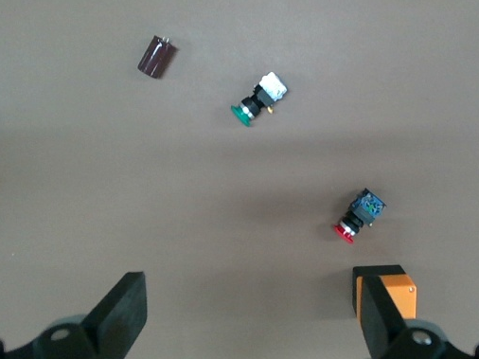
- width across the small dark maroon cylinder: 3.4 centimeters.
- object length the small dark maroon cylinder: 5.5 centimeters.
